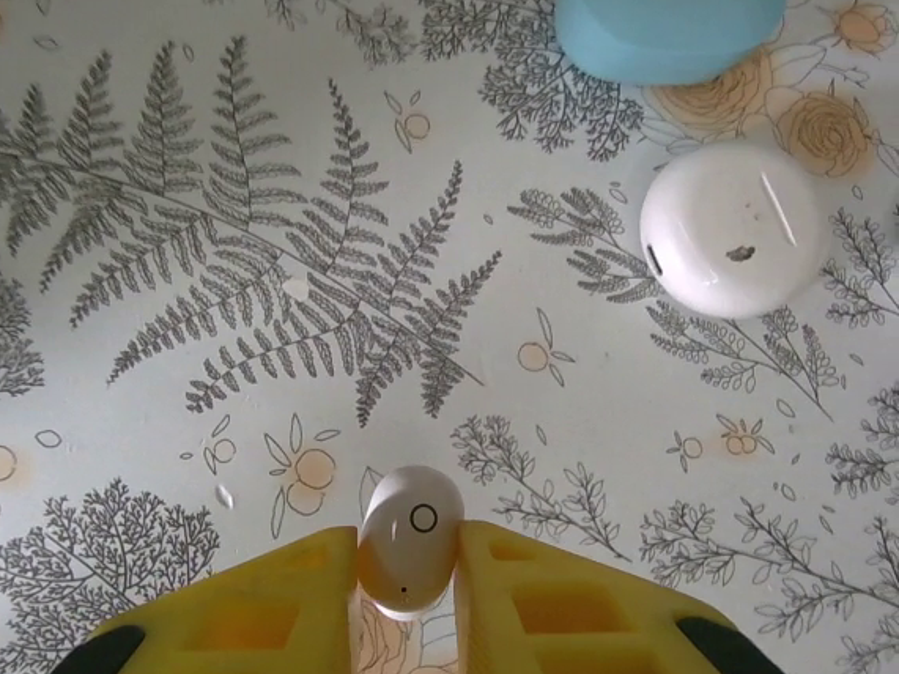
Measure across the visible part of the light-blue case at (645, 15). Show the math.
True size ≈ 6.0 cm
Edges: (554, 15), (783, 15)
Size in the image = 783 − 554 = 229 px
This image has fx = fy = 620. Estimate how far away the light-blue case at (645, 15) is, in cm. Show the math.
Depth = focal length × true size ÷ size in the image = 620 × 6.0 ÷ 229 = 16.2 cm
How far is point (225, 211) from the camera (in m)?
0.169
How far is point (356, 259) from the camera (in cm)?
17.1
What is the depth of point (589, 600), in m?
0.071
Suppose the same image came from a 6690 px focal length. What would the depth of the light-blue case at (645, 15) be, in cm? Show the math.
Depth = focal length × true size ÷ size in the image = 6690 × 6.0 ÷ 229 = 175.3 cm
